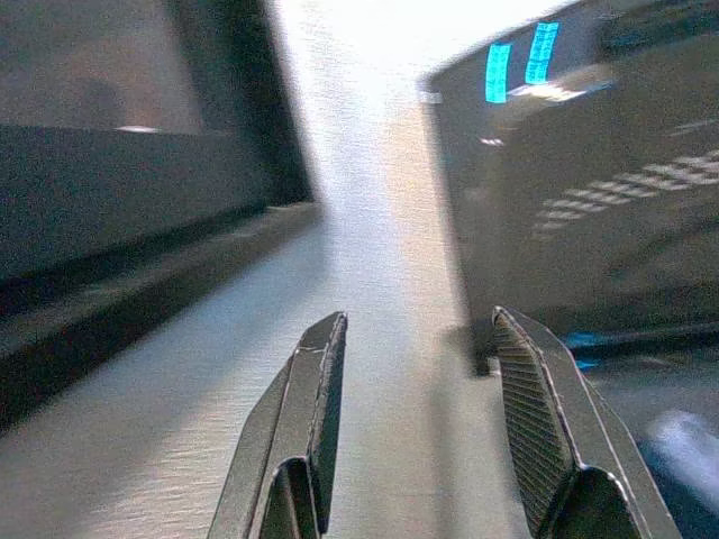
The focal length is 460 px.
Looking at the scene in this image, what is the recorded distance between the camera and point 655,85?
364 millimetres

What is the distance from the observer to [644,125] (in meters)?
0.37

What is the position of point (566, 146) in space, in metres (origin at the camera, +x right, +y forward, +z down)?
(0.170, 0.380, -0.101)

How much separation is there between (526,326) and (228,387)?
228 millimetres

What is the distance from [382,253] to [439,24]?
26.9cm

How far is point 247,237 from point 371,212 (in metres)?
0.23

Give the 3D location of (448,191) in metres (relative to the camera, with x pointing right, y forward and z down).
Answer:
(0.073, 0.392, -0.066)

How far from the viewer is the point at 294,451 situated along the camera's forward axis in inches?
2.71

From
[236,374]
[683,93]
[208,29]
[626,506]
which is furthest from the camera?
[208,29]

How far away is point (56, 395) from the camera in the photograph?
0.568 ft

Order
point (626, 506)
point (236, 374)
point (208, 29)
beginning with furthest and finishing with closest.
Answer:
point (208, 29), point (236, 374), point (626, 506)

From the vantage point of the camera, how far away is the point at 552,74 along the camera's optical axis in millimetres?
373

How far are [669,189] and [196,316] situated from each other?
37.8 cm

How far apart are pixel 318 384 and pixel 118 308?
6.61 inches

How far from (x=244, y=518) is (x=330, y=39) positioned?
55.0cm

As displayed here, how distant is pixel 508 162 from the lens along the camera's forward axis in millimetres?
386

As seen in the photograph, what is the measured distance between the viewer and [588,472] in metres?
0.07

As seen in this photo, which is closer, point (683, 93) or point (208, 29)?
point (683, 93)

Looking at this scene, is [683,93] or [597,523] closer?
[597,523]

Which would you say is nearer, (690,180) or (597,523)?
(597,523)

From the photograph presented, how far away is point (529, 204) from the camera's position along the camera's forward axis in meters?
0.39

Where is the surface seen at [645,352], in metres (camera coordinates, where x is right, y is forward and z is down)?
(0.246, 0.396, 0.073)

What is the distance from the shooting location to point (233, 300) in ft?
1.04
